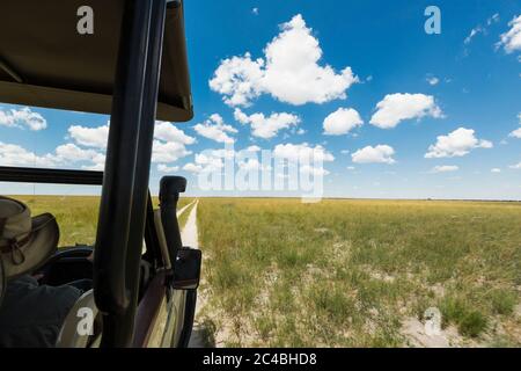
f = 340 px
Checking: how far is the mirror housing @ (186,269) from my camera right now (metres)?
1.65 meters
